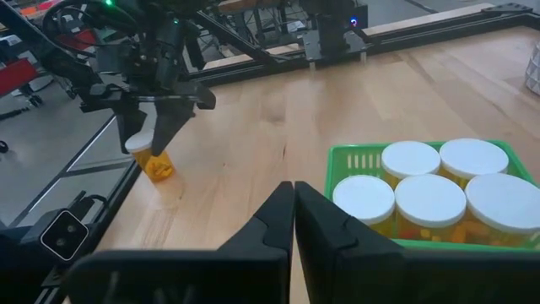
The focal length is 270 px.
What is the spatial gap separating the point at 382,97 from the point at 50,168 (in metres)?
2.734

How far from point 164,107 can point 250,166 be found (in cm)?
13.7

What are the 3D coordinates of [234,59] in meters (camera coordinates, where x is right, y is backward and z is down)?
(-0.085, -0.700, -0.235)

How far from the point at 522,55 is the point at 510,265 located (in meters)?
0.591

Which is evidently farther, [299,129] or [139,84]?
[299,129]

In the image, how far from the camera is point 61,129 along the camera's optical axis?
290.8 centimetres

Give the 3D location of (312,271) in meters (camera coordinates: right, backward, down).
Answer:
(0.013, -0.081, 0.035)

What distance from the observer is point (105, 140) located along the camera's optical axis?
97.15 inches

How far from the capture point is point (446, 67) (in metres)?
0.471

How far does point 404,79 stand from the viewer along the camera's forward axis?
47.0 centimetres

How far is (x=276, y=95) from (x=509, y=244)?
42.0 centimetres

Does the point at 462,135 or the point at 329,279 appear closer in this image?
the point at 329,279

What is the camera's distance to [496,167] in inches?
7.97

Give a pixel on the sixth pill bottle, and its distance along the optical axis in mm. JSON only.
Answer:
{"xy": [155, 158], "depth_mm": 384}

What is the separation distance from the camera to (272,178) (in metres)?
0.349

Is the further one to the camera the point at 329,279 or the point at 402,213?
the point at 402,213

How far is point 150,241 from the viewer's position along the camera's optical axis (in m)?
0.311

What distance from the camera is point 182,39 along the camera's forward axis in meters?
0.386
